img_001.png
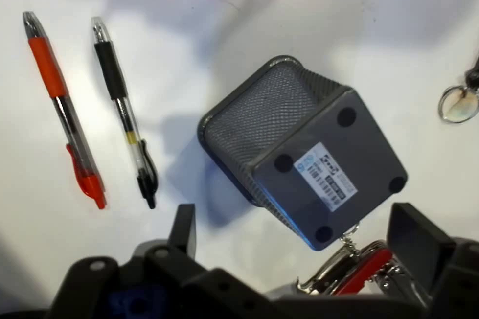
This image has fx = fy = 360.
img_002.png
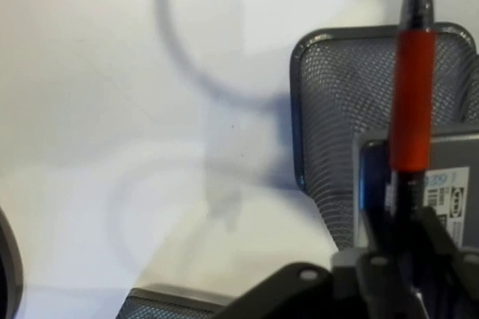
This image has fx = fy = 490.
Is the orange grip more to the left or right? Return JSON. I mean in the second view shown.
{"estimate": "right"}
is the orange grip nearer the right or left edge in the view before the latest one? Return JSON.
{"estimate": "left"}
